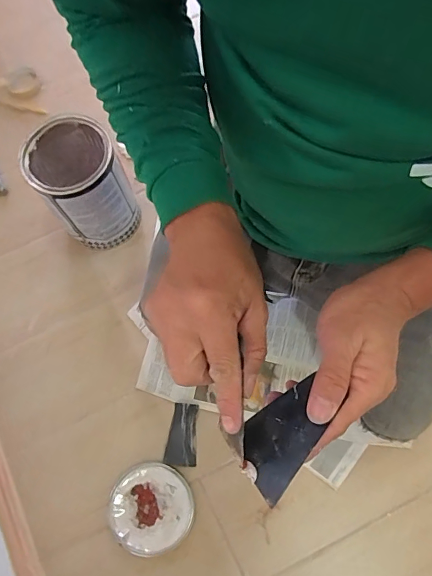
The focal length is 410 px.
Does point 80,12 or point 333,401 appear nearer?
point 333,401

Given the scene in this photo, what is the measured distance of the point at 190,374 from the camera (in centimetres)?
28.3

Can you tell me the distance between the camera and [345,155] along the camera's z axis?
296 mm

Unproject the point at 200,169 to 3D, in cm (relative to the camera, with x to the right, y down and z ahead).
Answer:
(-1.2, -9.1, 33.7)

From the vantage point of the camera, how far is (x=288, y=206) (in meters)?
0.391

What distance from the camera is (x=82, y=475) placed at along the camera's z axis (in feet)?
2.385

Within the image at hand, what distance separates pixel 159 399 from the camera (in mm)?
771

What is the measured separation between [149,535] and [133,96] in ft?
2.187

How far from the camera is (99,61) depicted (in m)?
0.368

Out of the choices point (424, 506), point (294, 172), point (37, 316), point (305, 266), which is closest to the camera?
point (294, 172)

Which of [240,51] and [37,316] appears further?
[37,316]

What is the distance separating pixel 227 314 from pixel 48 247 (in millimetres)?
747

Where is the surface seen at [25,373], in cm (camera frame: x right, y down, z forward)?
(-37.4, 17.1, 80.0)

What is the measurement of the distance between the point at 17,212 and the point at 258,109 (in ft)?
2.596

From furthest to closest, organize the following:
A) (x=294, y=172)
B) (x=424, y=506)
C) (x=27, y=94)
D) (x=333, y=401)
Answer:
1. (x=27, y=94)
2. (x=424, y=506)
3. (x=294, y=172)
4. (x=333, y=401)

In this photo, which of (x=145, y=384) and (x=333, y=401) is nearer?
(x=333, y=401)

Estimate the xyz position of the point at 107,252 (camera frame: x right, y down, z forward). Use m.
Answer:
(-0.232, -0.072, 0.897)

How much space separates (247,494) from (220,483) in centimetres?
5.3

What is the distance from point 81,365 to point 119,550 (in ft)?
1.139

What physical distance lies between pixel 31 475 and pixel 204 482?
0.317 m

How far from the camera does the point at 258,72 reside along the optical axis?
0.990ft

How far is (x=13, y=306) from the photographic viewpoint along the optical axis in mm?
859

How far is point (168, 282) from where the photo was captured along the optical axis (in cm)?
29.3
